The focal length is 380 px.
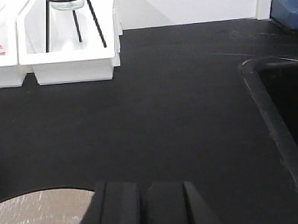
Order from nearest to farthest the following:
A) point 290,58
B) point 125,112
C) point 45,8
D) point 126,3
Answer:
point 125,112 → point 290,58 → point 45,8 → point 126,3

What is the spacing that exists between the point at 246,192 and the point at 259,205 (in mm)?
21

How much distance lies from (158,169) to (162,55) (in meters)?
0.299

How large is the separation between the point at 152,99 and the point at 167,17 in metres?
0.287

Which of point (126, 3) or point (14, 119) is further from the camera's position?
point (126, 3)

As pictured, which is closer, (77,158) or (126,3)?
(77,158)

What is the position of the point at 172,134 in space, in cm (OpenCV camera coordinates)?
(3.1, 3.1, 51.9)

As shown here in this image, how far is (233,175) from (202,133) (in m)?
0.085

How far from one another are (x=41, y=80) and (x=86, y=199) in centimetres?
33.0

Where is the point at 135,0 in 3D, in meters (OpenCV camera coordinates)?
(-0.027, -0.232, 0.789)

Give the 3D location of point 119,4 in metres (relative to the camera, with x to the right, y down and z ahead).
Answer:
(-0.063, -0.223, 0.793)

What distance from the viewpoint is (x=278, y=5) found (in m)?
0.757

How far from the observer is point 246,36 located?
0.742 meters

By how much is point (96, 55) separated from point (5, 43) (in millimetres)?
249

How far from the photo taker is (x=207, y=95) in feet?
1.932

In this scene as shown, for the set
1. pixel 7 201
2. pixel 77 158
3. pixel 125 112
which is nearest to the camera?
pixel 7 201

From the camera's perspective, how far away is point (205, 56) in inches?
27.21

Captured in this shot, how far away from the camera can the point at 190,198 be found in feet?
0.350

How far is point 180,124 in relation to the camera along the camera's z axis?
53.4 centimetres

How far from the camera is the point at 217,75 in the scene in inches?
24.97

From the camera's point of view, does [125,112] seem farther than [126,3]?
No

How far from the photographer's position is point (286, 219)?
1.292 ft

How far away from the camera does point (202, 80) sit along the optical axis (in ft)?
2.050
